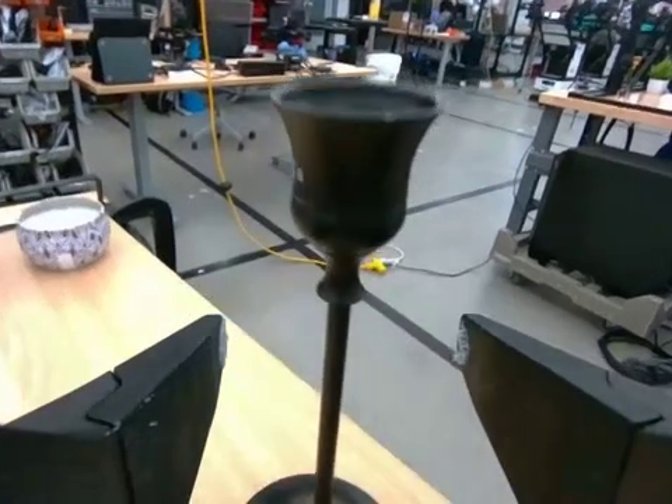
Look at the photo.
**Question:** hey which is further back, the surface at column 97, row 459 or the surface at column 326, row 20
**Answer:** The surface at column 326, row 20

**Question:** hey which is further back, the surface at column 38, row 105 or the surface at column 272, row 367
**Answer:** The surface at column 38, row 105

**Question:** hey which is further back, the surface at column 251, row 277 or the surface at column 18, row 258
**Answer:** The surface at column 251, row 277

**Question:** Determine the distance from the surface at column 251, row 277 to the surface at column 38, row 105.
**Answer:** About 4.1 ft

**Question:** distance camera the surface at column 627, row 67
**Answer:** About 7.2 ft

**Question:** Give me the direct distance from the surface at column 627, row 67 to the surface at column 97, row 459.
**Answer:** About 8.7 ft

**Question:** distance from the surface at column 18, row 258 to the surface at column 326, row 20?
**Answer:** About 17.6 ft

